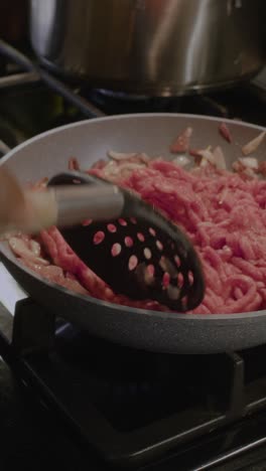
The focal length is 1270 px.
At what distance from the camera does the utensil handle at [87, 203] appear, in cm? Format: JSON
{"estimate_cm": 75.0}
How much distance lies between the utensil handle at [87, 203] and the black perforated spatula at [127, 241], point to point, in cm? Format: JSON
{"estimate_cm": 6.6}
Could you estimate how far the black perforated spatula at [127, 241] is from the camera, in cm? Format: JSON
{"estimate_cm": 80.7}
